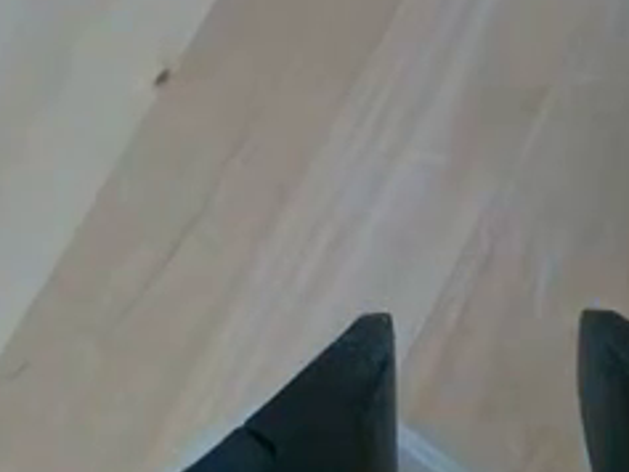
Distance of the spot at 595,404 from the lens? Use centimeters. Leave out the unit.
9.5
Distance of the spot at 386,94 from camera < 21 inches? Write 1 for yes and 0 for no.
1
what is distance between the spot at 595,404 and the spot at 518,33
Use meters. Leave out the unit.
0.144
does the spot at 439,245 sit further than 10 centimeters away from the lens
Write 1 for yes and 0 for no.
1
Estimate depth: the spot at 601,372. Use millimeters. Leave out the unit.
92
